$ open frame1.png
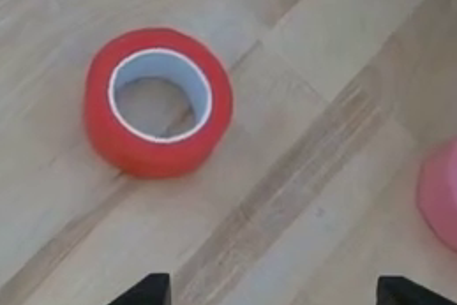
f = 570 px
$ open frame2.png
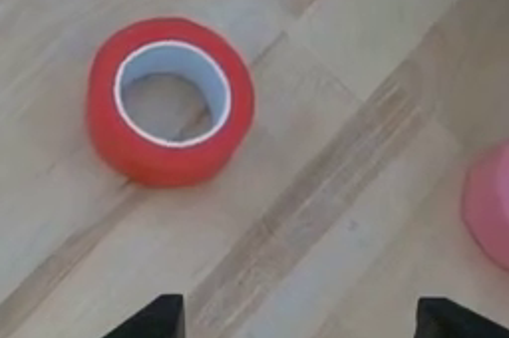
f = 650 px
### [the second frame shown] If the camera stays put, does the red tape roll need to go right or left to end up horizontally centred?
Right

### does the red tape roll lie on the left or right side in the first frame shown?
Left

